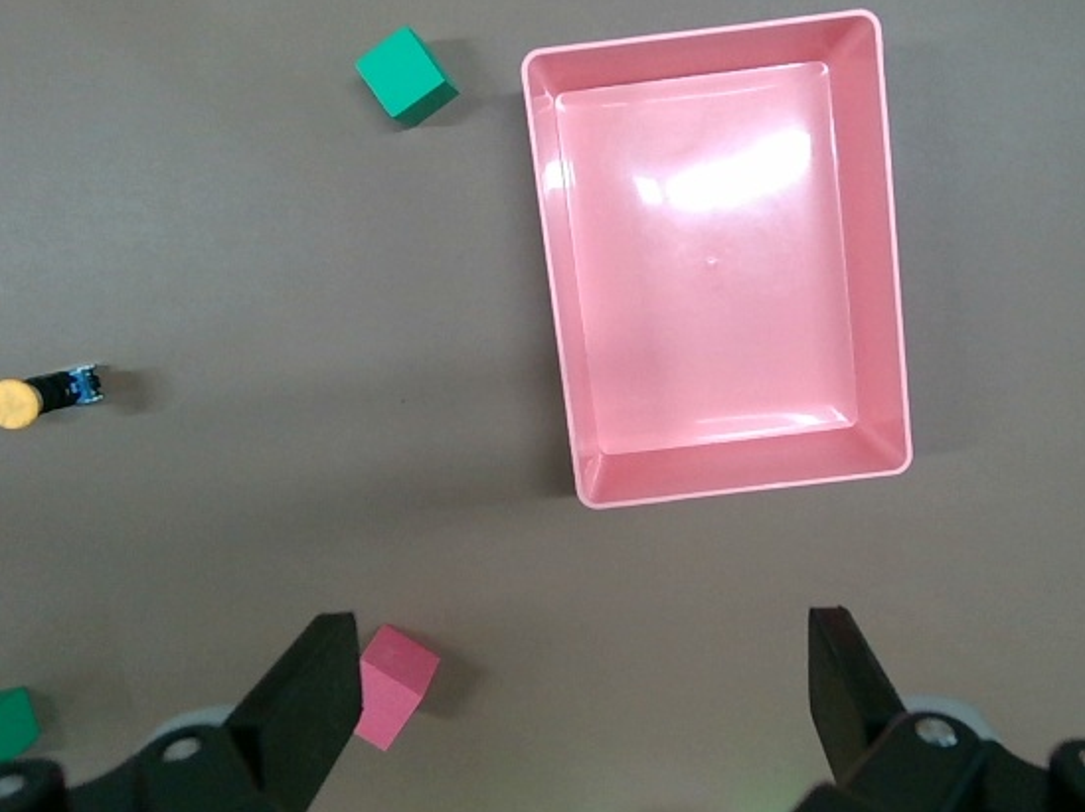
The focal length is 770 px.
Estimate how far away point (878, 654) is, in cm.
66.9
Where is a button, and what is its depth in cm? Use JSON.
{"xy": [46, 394], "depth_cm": 57.2}
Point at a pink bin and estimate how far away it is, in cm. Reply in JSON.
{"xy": [888, 243], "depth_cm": 53.3}
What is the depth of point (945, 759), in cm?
9.8
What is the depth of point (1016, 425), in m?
0.637
